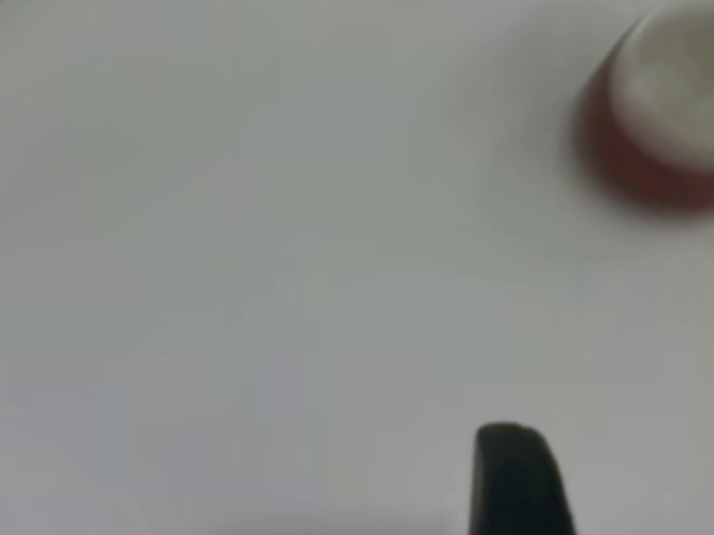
* **the surface at (9, 2) distance to camera:** 581 millimetres
* **the surface at (413, 326) z-depth:** 525 millimetres
* **the surface at (632, 135) distance from lens:** 498 millimetres
* **the surface at (370, 142) depth estimate:** 552 millimetres
